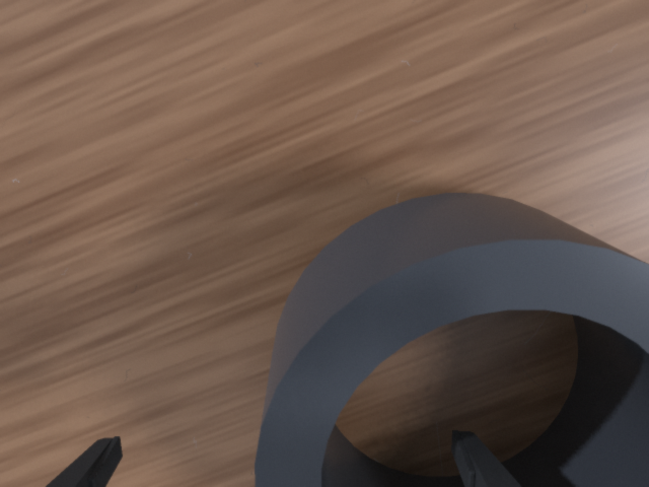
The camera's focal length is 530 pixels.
[request] camera distance: the surface at 137,463 less than the surface at 357,108?
[reply] no
[request] is the surface at 535,198 closer than 30cm to the camera
[reply] yes
[request] How far away from the viewer does the surface at 510,149 sit (cm)? Number only.
[reply] 13.8
